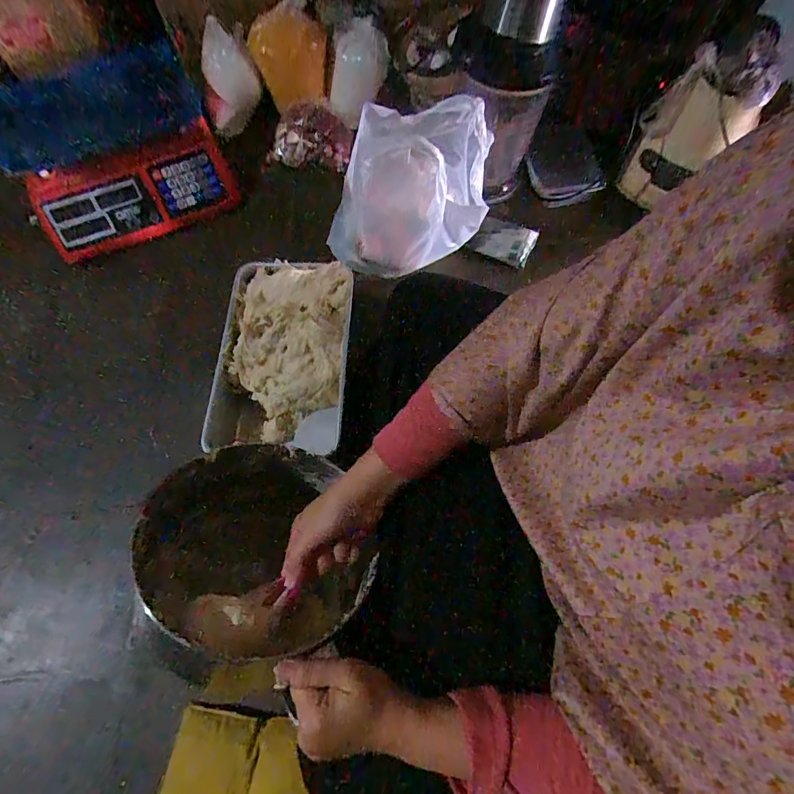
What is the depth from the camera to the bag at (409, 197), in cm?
60.4
